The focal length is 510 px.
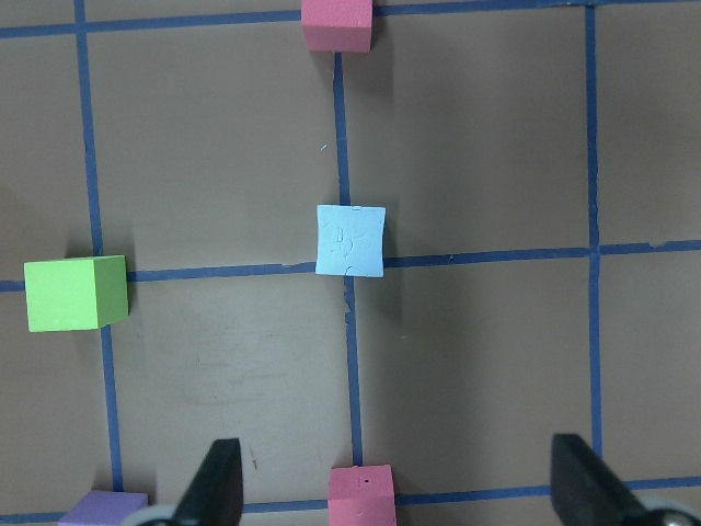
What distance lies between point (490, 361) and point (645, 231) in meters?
0.194

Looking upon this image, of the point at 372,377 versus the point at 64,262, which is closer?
the point at 64,262

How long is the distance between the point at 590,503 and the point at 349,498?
0.373 metres

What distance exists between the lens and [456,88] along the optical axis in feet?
1.571

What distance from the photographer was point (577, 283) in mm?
491

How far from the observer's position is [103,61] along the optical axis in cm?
47.4

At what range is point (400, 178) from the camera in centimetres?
48.4

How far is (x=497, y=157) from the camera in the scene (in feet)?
1.585

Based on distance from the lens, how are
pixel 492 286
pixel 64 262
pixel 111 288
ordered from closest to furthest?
pixel 64 262 → pixel 111 288 → pixel 492 286

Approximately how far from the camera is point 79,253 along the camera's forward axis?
1.593 feet

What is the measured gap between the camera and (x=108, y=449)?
498 millimetres

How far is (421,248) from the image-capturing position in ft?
1.601

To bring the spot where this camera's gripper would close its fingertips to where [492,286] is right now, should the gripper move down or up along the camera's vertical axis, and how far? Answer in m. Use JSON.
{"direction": "up", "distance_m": 0.037}

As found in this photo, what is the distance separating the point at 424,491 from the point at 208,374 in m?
0.242

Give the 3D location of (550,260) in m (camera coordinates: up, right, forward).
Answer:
(0.005, 0.190, 0.489)

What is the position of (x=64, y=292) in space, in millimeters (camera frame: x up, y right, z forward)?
(-23, -243, 427)

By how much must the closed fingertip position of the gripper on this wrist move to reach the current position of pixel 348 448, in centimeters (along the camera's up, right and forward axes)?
(-12.3, -1.7, 33.9)

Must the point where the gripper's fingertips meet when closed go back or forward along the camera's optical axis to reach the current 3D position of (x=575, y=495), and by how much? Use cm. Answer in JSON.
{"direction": "back", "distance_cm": 3.2}

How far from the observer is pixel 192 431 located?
19.58 inches

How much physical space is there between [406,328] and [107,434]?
311 millimetres

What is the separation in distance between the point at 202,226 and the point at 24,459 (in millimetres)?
291

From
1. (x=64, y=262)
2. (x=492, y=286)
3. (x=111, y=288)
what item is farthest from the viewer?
(x=492, y=286)

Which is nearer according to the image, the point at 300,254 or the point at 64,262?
the point at 64,262

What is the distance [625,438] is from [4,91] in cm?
68.5

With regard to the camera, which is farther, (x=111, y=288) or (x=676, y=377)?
(x=676, y=377)

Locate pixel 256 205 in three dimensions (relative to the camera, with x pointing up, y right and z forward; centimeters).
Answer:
(5.7, -9.2, 48.4)

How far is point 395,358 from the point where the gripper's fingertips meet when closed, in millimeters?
337
